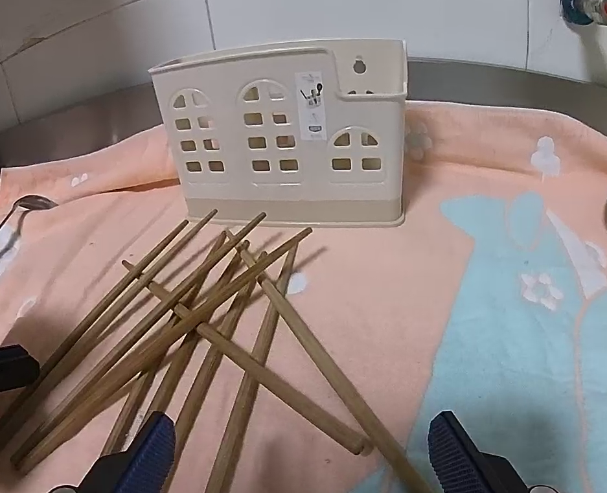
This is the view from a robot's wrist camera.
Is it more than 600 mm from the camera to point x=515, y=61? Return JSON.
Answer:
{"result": false}
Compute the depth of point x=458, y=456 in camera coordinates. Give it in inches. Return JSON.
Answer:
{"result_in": 3.2}
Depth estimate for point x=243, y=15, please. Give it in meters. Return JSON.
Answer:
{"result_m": 0.370}
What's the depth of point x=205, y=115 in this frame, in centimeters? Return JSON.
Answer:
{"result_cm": 29.0}
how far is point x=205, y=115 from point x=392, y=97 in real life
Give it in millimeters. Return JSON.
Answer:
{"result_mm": 138}
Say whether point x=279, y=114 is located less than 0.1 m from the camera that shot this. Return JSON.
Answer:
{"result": false}
